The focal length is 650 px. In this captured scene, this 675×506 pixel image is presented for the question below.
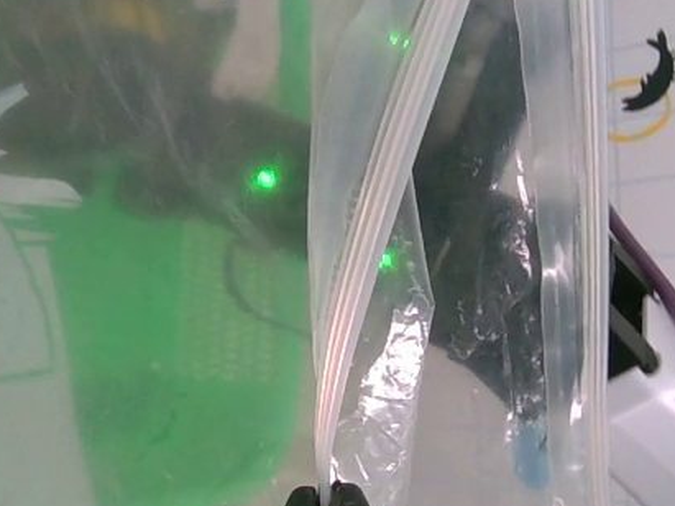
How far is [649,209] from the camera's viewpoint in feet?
2.280

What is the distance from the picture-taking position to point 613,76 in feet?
2.339

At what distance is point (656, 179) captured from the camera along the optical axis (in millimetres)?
693

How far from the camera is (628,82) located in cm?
70.7
